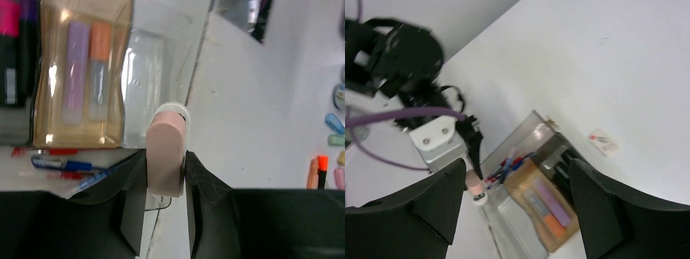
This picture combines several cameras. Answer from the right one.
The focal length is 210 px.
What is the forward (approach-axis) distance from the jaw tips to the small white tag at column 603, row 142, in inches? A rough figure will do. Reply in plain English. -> For the fingertips to be even with the small white tag at column 603, row 142, the arm must advance 7 in.
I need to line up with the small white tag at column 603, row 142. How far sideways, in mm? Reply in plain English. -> The side offset from the fingertips to the small white tag at column 603, row 142 works out to 173 mm right.
